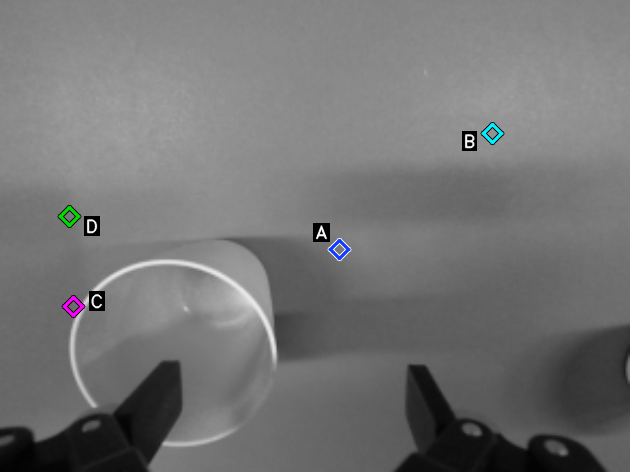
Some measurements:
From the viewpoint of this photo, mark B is 21 centimetres away.
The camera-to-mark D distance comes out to 21 centimetres.
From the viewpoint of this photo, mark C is 22 centimetres away.
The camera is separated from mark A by 22 centimetres.
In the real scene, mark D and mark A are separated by 15 centimetres, point to point.
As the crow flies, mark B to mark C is 26 centimetres.
